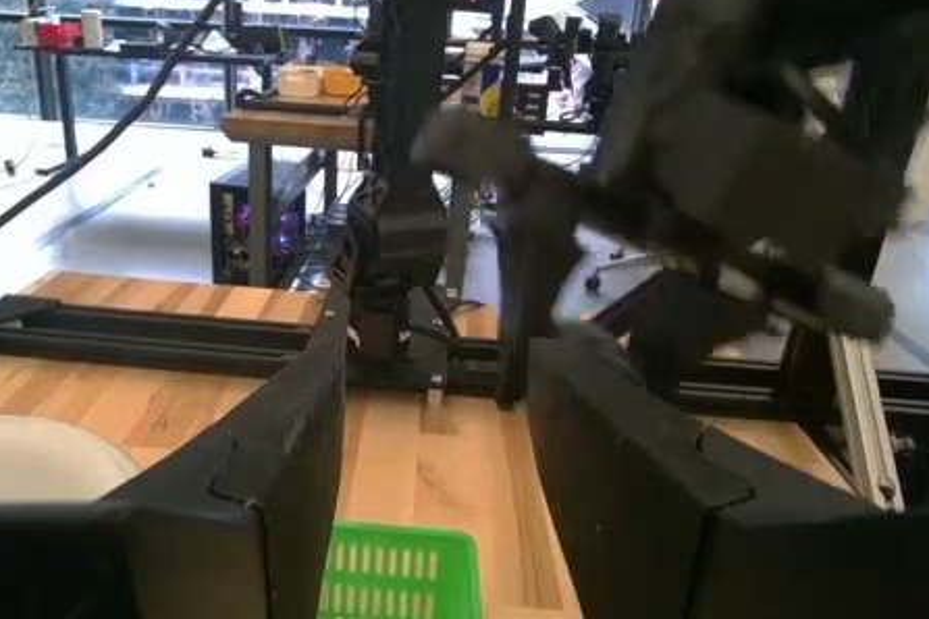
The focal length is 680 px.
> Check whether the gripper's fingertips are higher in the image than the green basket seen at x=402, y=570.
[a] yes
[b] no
a
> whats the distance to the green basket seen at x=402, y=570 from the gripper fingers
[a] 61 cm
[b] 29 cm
b
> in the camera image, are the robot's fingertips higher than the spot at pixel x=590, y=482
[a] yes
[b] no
a
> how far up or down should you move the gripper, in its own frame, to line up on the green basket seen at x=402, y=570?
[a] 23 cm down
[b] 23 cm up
a
